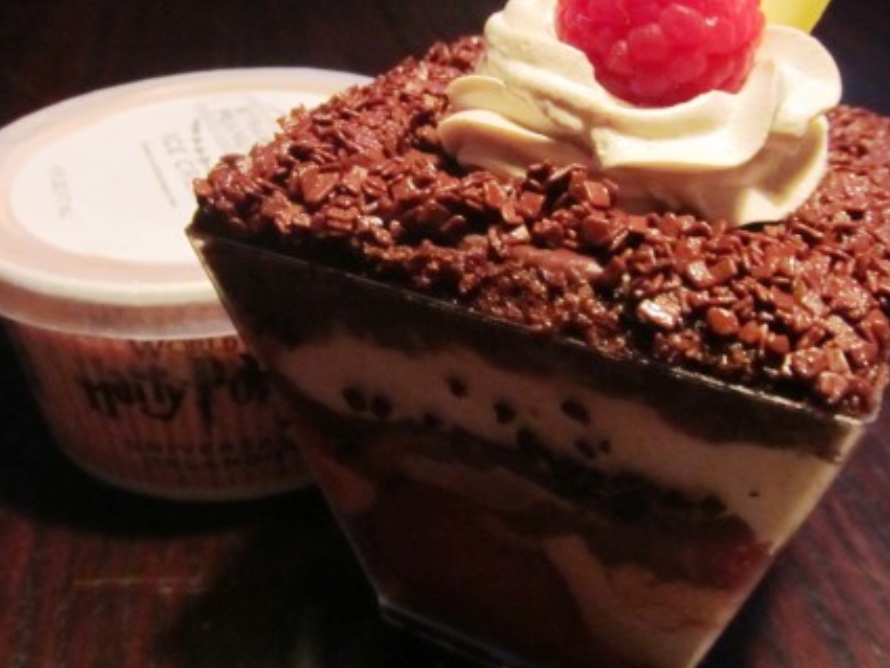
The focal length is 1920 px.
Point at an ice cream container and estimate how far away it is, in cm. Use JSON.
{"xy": [128, 277], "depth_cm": 25.4}
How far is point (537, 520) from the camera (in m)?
0.22
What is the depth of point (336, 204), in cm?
21.2
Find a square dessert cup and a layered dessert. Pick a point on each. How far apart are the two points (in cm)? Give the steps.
Square dessert cup: at (530, 468), depth: about 21.2 cm
Layered dessert: at (587, 287), depth: about 20.0 cm
Difference across the image: about 2.1 cm
Depth difference = 21.2 - 20.0 = 1.2 cm
Straight-line distance = sqrt(difference across the image^2 + depth difference^2) = sqrt(2.1^2 + 1.2^2) = 2.4 cm
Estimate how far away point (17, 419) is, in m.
0.28
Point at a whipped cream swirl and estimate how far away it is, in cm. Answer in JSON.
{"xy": [639, 141], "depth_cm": 21.5}
